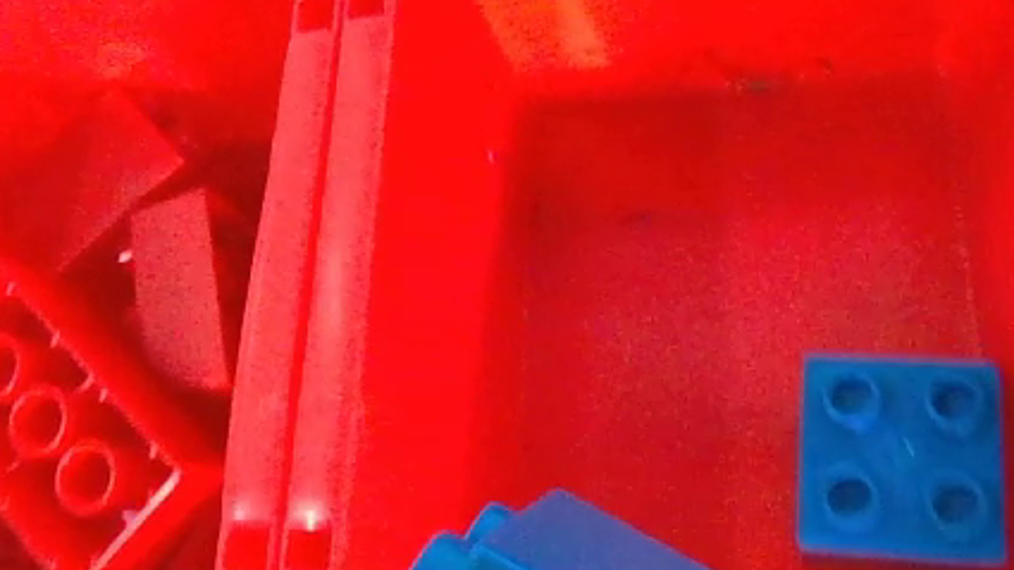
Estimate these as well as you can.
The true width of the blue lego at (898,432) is 31 millimetres.
